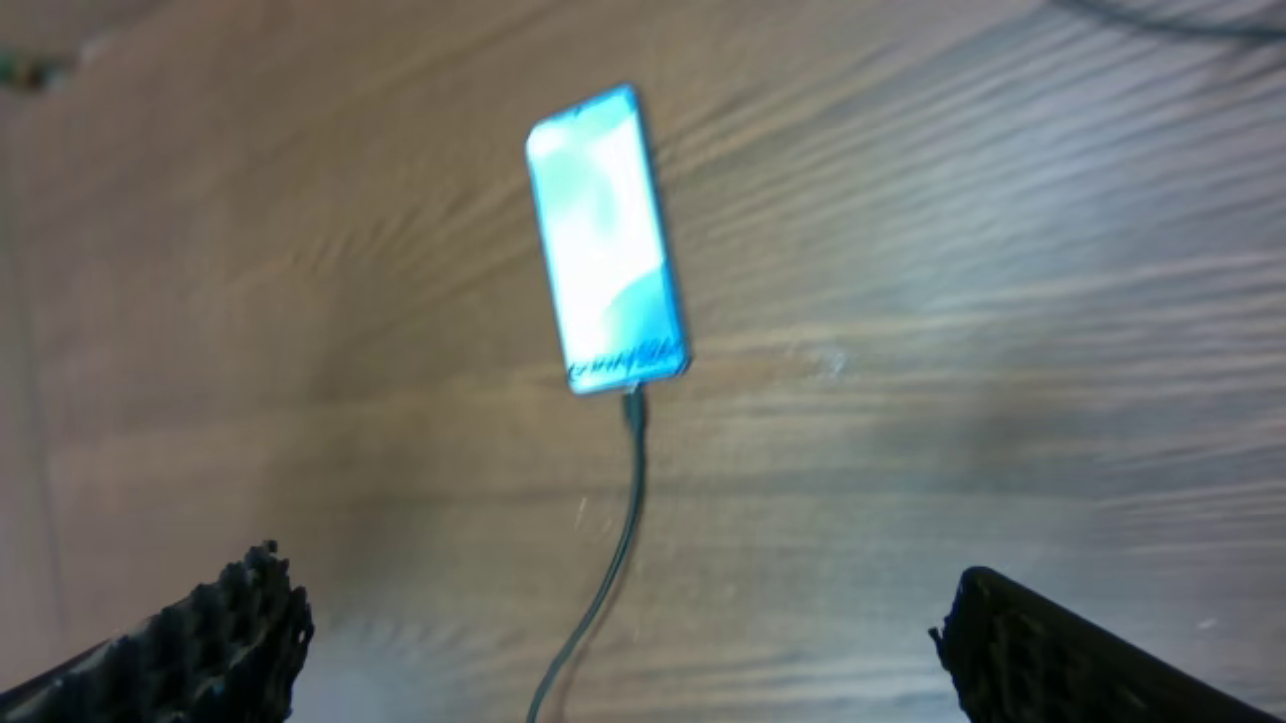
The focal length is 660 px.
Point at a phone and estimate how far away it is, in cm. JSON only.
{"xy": [587, 147], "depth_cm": 35.7}
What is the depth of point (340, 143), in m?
0.47
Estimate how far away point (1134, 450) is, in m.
0.26
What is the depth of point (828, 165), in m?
0.31
